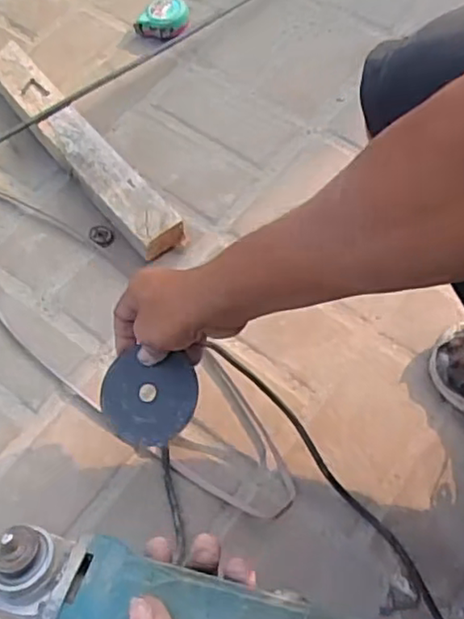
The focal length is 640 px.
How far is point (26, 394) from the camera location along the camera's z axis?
683mm

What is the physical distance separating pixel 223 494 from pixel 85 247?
33.9 cm

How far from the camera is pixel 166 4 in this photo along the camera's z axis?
93.0 centimetres

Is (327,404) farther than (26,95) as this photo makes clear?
No

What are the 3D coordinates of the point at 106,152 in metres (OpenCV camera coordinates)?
(-0.160, -0.199, 0.794)

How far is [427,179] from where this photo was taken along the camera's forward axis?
0.356 m

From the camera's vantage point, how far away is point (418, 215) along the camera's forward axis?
14.46 inches

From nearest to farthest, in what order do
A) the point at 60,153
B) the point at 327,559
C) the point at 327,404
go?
the point at 327,559, the point at 327,404, the point at 60,153

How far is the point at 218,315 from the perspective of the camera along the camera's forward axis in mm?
494

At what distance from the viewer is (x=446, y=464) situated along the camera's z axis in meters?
0.691

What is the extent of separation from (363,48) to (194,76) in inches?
9.87

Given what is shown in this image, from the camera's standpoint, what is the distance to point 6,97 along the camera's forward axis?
85.3 centimetres

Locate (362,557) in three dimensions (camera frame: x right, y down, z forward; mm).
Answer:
(121, 234, 635)

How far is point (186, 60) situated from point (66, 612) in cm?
78.3

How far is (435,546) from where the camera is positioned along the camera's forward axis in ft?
2.122

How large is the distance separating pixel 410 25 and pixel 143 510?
2.616 ft

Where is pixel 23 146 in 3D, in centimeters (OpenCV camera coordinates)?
(-28.3, -22.1, 83.6)

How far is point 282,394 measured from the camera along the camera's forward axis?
71.3 cm

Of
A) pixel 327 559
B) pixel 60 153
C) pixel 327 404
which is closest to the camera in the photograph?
pixel 327 559

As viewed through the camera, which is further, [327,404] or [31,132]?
[31,132]

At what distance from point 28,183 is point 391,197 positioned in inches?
22.84

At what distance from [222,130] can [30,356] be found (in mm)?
404

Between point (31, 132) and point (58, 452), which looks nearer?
point (58, 452)
